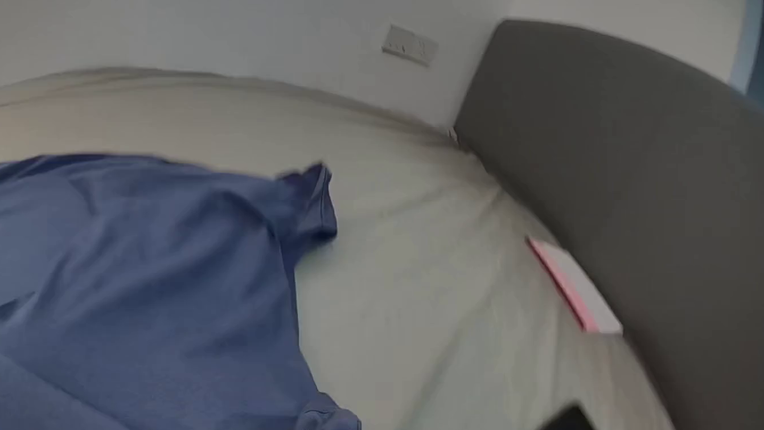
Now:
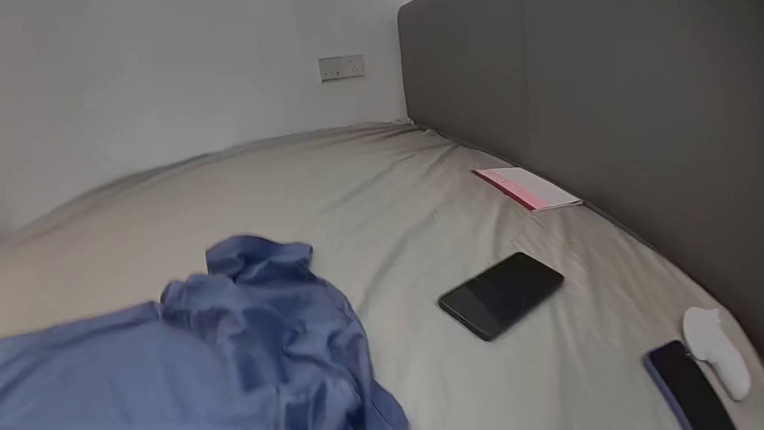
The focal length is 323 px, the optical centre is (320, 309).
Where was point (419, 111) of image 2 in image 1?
[470, 130]
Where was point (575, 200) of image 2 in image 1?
[618, 328]
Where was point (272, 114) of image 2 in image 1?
[309, 61]
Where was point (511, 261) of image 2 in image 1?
[569, 418]
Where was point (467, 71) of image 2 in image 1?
[555, 121]
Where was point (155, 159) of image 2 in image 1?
[155, 60]
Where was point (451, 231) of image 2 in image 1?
[510, 336]
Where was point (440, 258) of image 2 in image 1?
[497, 387]
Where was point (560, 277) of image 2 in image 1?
out of view
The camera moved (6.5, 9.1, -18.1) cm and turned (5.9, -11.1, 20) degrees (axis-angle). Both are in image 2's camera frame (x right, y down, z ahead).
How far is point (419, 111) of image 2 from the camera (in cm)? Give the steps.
Same point in image 1: (470, 130)
Lens distortion: too large to triangulate
Estimated depth ≈ 102.7 cm
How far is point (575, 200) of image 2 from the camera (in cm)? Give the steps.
Same point in image 1: (618, 328)
Lens distortion: too large to triangulate
Estimated depth ≈ 47.0 cm
